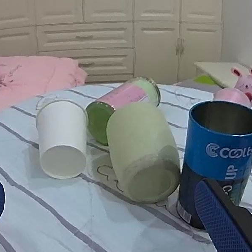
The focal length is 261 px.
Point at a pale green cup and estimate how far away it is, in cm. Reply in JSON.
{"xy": [143, 152], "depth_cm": 23.7}
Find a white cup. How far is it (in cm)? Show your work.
Position in the image: (62, 141)
Edge pixels: (37, 139), (87, 139)
Apparent span = 87 - 37 = 50 px
Physical span ~ 5.8 cm
Distance from the camera = focal length * physical span / apparent span = 261 * 5.8 / 50 = 30.3 cm
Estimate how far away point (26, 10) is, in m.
1.92
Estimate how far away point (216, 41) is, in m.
2.04
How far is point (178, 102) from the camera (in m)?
0.49
